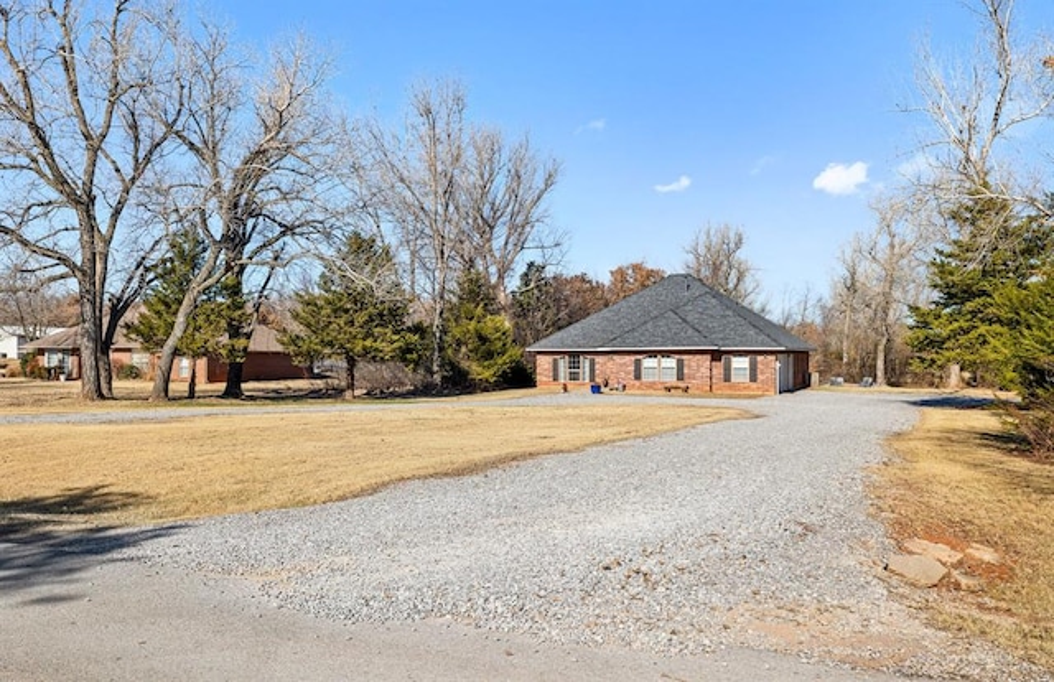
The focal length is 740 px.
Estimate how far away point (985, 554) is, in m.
6.81
